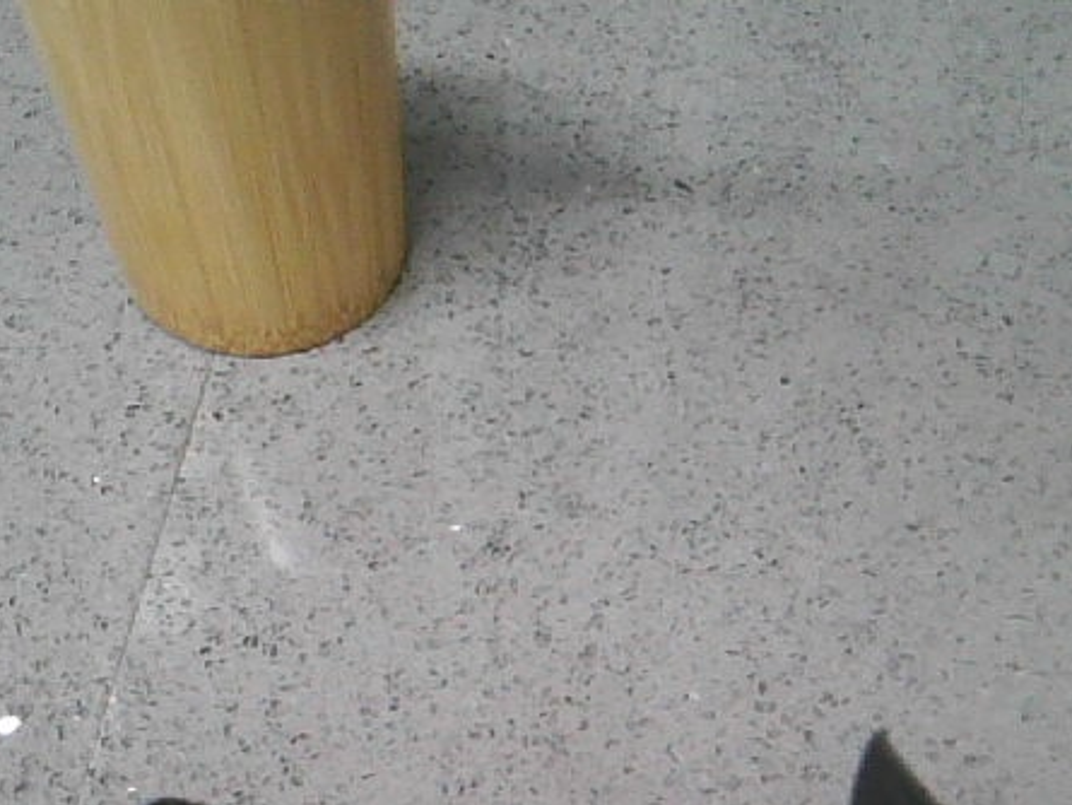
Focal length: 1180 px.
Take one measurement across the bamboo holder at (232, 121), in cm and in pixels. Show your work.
Physical size ≈ 7.5 cm
Edge pixels: (90, 177), (401, 177)
Size in the image = 401 − 90 = 311 px
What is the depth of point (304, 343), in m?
0.320
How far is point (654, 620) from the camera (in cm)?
28.6
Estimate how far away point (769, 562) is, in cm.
29.4
